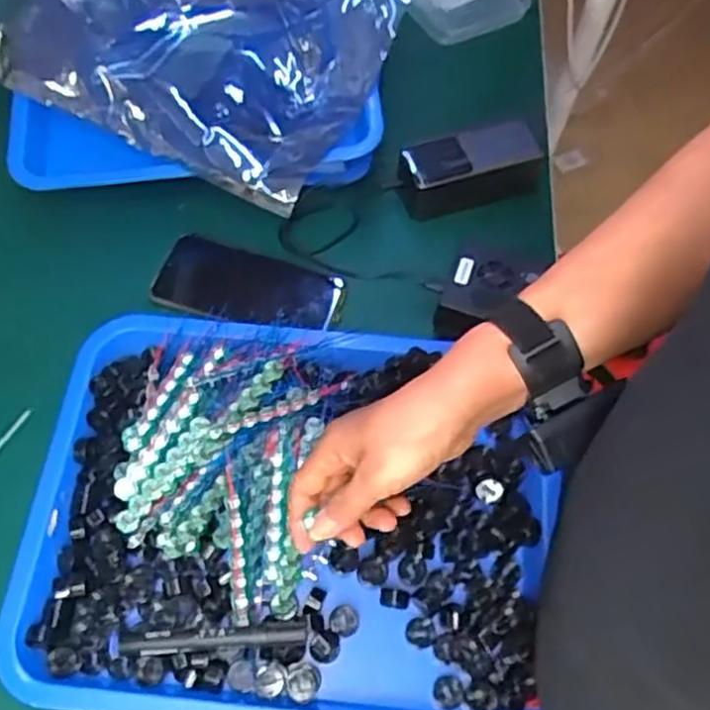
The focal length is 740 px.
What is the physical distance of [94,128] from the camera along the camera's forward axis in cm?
64.6

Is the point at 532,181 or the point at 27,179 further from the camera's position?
the point at 532,181

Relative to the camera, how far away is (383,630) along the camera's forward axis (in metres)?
0.52

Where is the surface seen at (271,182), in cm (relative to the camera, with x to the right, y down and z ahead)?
(-7.0, -14.5, 62.7)

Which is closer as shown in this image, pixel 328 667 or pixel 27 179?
pixel 328 667

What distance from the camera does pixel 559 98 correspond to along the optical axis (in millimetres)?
1095

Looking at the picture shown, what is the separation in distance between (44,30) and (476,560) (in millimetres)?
609

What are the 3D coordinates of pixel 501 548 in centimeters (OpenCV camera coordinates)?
(10.8, 14.3, 54.4)

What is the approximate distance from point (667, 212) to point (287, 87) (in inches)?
16.19

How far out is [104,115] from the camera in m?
0.65

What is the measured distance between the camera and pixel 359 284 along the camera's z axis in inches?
25.68

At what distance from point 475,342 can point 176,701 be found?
30.0 cm

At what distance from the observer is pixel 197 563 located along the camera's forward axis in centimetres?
53.7

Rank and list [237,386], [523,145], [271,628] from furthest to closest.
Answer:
[523,145] → [237,386] → [271,628]

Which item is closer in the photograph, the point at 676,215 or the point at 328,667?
the point at 676,215

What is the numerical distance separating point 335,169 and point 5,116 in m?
0.30

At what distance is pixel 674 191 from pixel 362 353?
0.913ft

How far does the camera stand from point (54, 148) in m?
0.64

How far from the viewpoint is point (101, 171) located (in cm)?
63.6

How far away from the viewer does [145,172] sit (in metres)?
0.64

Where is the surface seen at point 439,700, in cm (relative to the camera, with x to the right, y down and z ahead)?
(5.8, 23.7, 49.8)

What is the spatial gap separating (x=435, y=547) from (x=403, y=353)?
15.9cm

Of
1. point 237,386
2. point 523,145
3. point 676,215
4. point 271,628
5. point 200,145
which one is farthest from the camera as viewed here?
point 523,145
